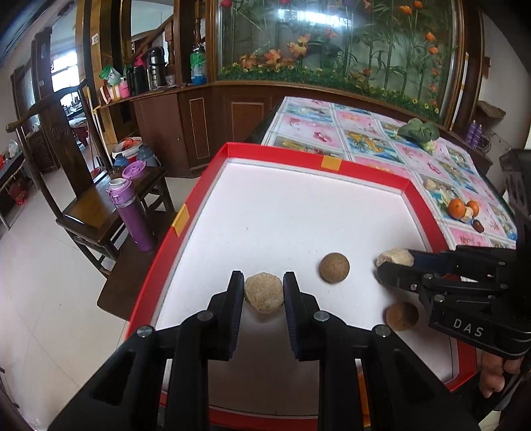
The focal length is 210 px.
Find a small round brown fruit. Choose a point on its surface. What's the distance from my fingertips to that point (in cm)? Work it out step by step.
Where the fingertips would meet: pixel (263, 277), depth ≈ 13.1 cm
Small round brown fruit: pixel (334, 267), depth ≈ 13.4 cm
Ahead = object depth - fingertip depth = 13.4 - 13.1 = 0.3 cm
Right of the fingertips ≈ 5.0 cm
Down from the fingertips ≈ -0.5 cm
Total distance = √(ahead² + right² + down²) = √(0.3² + 5.0² + (-0.5)²) = 5.0 cm
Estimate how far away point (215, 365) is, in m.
0.101
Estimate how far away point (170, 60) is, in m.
1.052
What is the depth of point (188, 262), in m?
0.150
